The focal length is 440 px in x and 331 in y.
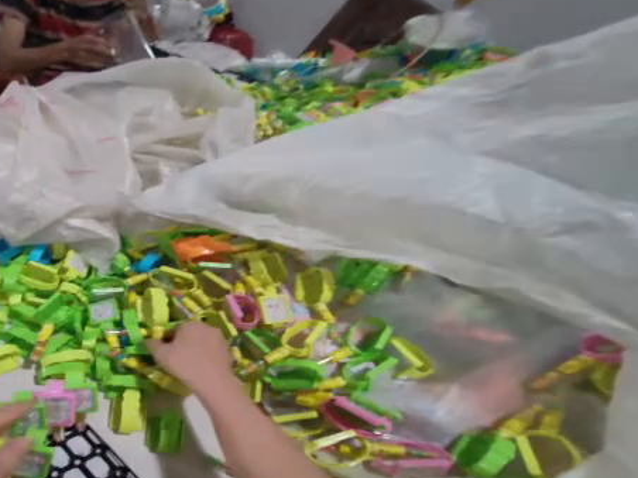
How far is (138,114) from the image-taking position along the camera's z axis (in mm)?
679

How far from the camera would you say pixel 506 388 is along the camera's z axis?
1.583 feet

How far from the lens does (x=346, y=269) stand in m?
0.594

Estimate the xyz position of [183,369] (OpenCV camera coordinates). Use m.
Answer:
(-0.107, 0.150, 0.369)

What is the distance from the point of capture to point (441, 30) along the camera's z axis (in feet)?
4.988

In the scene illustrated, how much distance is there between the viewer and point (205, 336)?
0.401m

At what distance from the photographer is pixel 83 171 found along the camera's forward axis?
50.6cm

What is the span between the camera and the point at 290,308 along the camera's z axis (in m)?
0.519

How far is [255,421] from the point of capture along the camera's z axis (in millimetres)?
315

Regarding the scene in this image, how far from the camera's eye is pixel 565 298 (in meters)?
0.446
